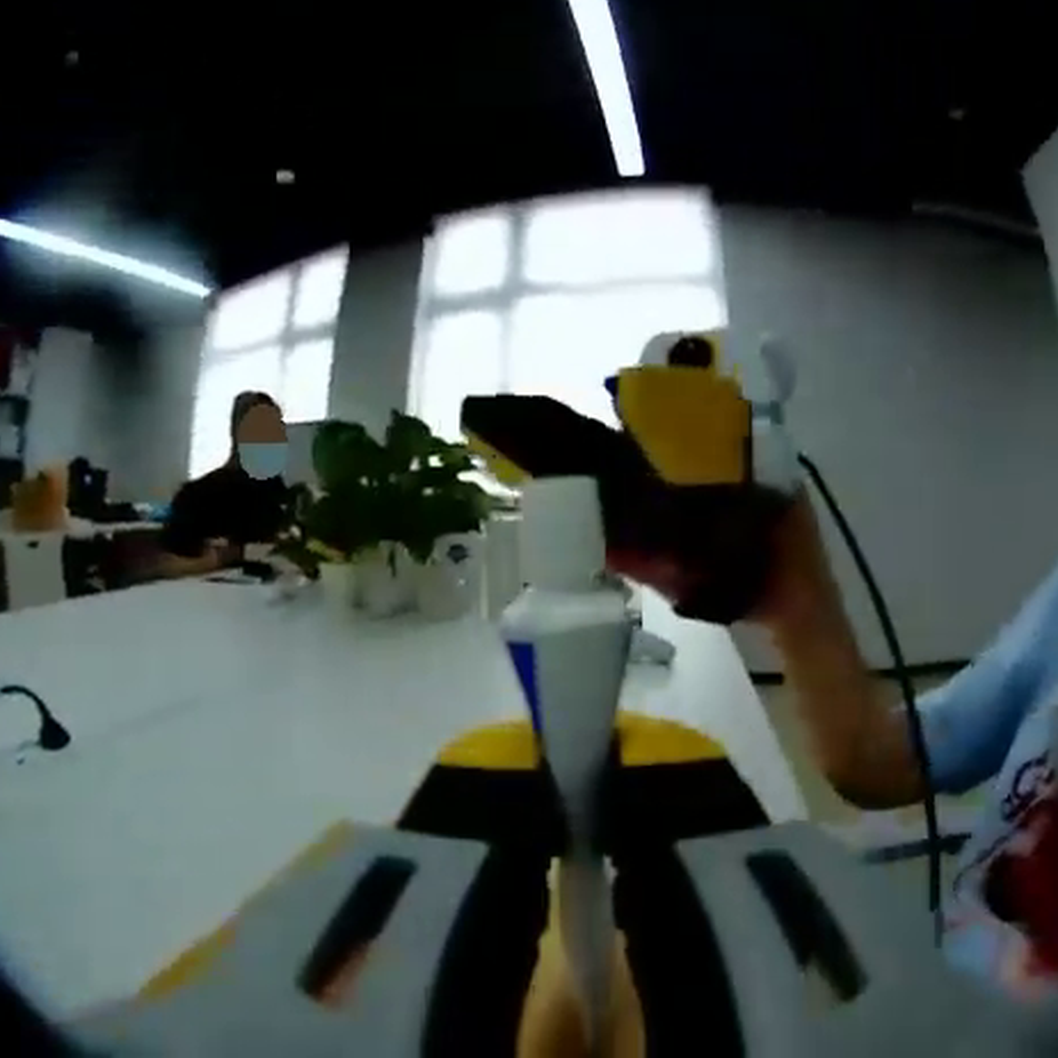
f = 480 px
the white cap real width: 15 mm.
distance between the potted plant near x=394, y=510 and the white cap near x=560, y=538: 788 mm.
